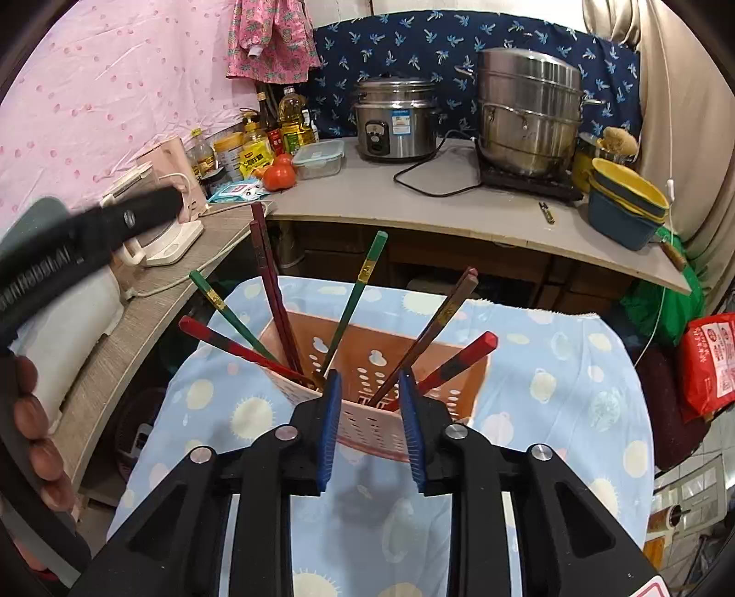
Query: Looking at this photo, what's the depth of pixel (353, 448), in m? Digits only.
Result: 0.298
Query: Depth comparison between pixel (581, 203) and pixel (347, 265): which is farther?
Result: pixel (347, 265)
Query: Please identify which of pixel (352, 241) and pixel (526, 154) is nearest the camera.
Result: pixel (526, 154)
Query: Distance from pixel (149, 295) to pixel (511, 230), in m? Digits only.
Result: 0.733
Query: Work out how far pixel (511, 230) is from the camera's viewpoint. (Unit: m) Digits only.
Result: 0.502
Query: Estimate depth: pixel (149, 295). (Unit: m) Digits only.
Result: 0.443
